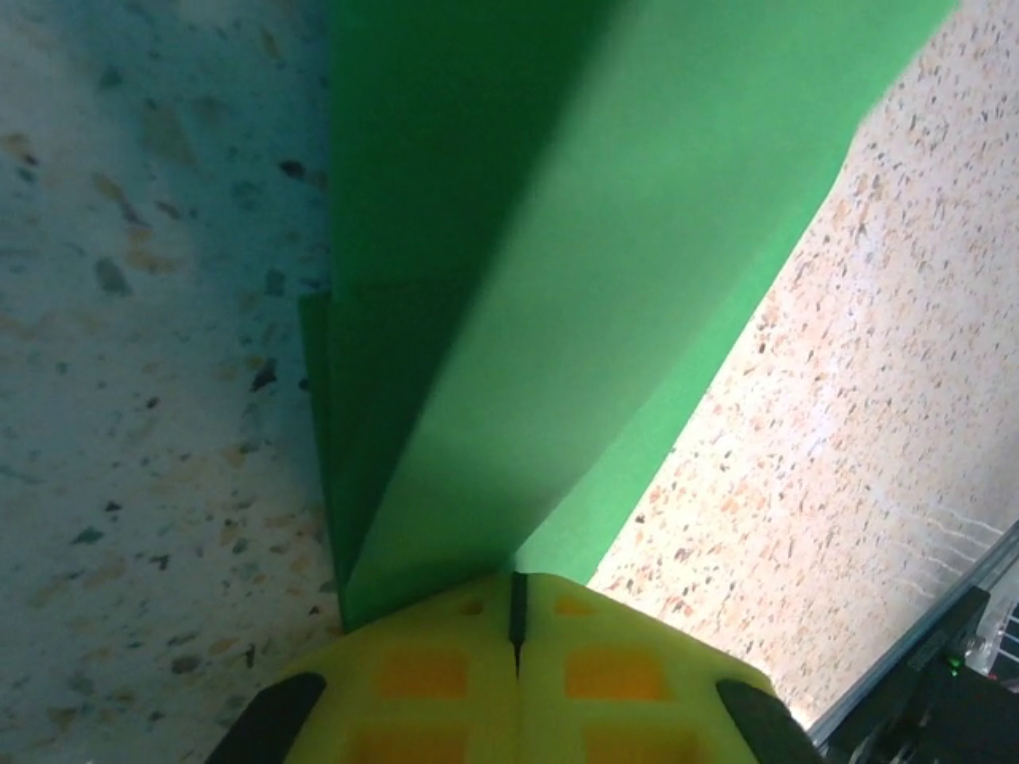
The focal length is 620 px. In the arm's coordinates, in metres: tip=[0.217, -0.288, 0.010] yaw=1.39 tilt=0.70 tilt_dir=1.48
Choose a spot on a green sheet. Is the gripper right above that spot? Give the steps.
Green sheet: pixel (511, 282)
Going straight down, the gripper lands at: (507, 599)
Error right in the image ≈ 0.000 m
Error up in the image ≈ 0.050 m
Image right, in the arm's axes = (cos(yaw), sin(yaw)) = (cos(1.39), sin(1.39)) = (0.180, 0.984)
Image up, in the arm's axes = (-sin(yaw), cos(yaw)) = (-0.984, 0.180)
Move = error right × image right + error up × image up = 0.000 × (0.180, 0.984) + 0.050 × (-0.984, 0.180) = (-0.049, 0.009) m
Target = tip + move = (0.217, -0.288) + (-0.049, 0.009) = (0.168, -0.279) m
Distance to move = √((-0.049)² + 0.009²) = 0.050 m
Lined up (within 0.02 m)? 0.050 ≥ 0.02, so no
